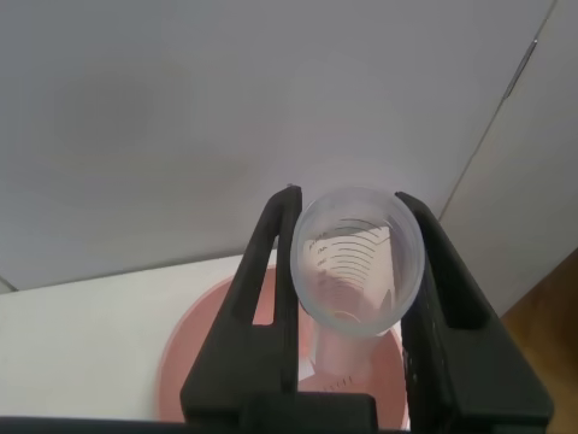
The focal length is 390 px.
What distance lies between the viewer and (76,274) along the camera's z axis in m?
0.343

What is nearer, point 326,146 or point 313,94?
point 313,94

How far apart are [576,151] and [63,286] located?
0.500 metres

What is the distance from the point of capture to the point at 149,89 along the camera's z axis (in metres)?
0.218

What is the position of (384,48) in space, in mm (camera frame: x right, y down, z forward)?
(57, -99, 228)

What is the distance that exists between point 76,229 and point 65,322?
8.7 cm

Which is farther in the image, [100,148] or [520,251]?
[520,251]

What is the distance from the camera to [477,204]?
0.405 m

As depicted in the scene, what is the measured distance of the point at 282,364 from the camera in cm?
7.2

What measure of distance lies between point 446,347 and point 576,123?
0.361 meters

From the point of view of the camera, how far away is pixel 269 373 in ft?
0.229

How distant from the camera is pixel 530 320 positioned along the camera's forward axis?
1.065 m

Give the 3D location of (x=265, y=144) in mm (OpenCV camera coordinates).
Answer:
(-15, -49, 268)

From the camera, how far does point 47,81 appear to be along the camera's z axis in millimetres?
203

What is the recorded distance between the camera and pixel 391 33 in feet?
0.723

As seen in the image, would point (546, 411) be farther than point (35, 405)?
No

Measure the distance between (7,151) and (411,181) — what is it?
0.290m
